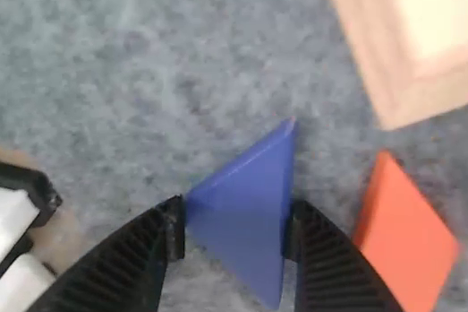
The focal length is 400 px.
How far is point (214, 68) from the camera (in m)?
0.104
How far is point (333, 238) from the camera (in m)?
0.105
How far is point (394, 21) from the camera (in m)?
0.088
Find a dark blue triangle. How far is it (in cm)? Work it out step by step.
Position in the image: (245, 203)
Edge pixels: (186, 207), (288, 214)
Size in pixels = √((288 - 186)² + (214 - 207)²) = 102 px
Physical size ≈ 3.1 cm
Distance = focal length · physical size / size in pixels = 400 · 3.1 / 102 = 12.2 cm
